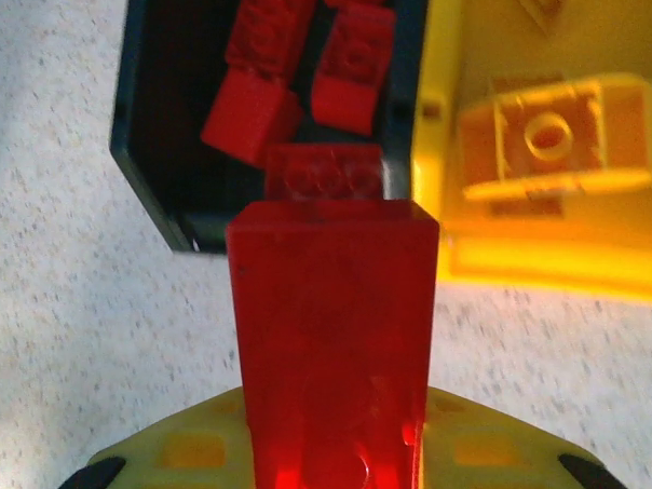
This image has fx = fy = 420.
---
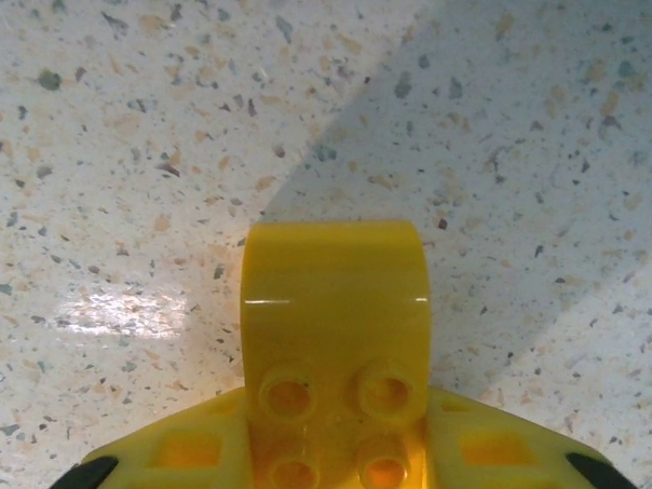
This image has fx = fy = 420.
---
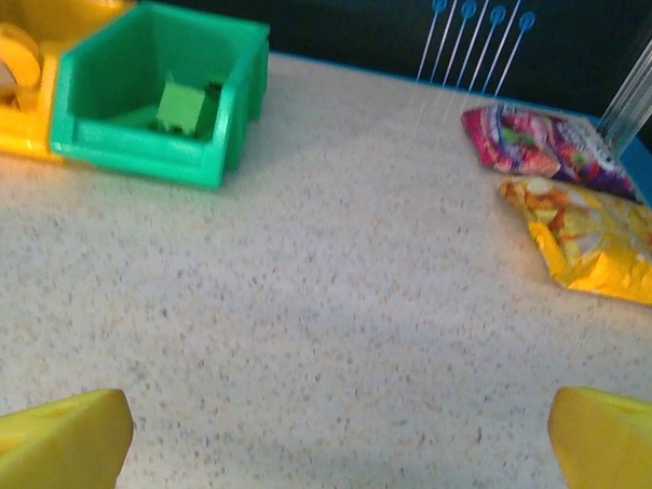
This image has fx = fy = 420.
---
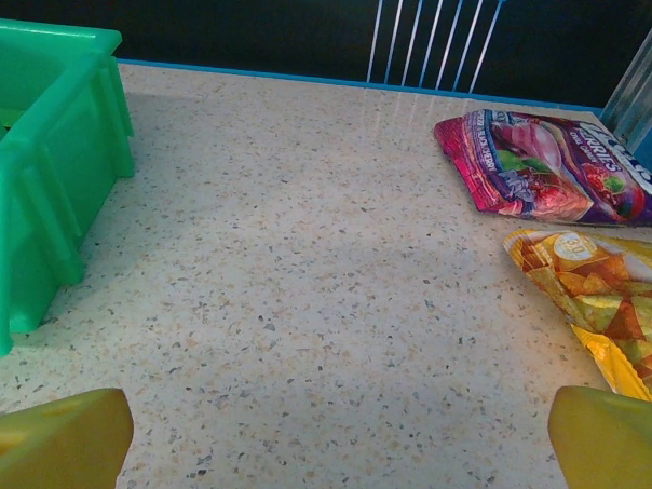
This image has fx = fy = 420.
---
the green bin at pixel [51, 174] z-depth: 6.9 inches
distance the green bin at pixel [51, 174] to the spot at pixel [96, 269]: 2.4 inches
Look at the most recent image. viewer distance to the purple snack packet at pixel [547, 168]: 10.9 inches
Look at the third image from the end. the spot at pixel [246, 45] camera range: 2.9 inches
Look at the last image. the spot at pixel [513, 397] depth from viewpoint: 7.4 inches
